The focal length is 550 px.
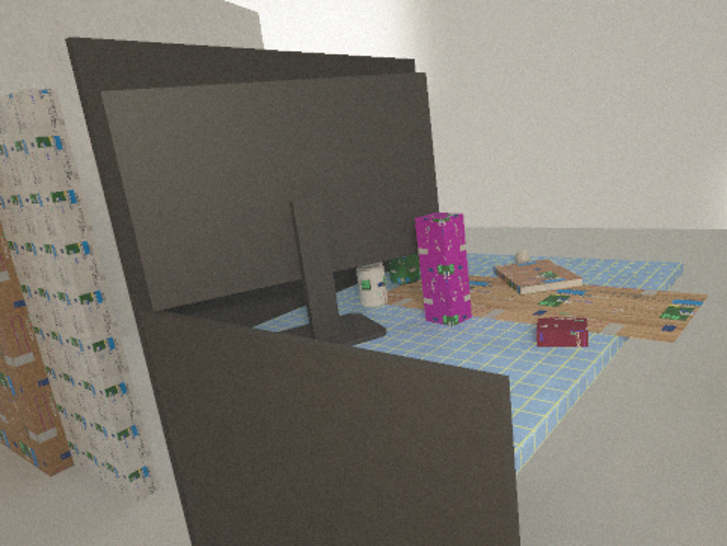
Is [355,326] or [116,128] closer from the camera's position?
[116,128]

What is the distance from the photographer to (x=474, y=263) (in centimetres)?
156.1

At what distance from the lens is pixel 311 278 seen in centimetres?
105.4

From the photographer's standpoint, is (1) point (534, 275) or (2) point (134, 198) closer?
(2) point (134, 198)

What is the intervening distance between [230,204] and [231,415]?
1.201ft

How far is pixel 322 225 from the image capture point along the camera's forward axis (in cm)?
104.5

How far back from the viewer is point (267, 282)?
1049 millimetres

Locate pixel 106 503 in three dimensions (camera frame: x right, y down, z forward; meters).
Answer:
(-0.892, 0.803, 1.990)

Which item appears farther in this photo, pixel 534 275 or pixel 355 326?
pixel 534 275

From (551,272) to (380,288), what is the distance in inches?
16.31

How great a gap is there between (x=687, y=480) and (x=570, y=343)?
109.7 cm

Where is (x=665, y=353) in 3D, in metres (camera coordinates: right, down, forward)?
(1.417, 0.378, 2.473)

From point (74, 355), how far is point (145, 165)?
4.177 feet

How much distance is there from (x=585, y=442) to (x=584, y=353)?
3.940 feet

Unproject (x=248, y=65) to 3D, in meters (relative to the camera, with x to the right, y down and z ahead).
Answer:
(-0.247, -0.447, 1.223)

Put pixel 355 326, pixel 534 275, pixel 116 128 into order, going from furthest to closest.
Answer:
1. pixel 534 275
2. pixel 355 326
3. pixel 116 128

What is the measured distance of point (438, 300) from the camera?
1090mm

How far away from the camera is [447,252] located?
1045 mm

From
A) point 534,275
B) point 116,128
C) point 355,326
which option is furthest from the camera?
point 534,275

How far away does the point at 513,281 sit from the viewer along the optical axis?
1.26 meters

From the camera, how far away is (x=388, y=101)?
3.560 ft

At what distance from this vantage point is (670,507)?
59.67 inches

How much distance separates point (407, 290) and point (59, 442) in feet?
5.47
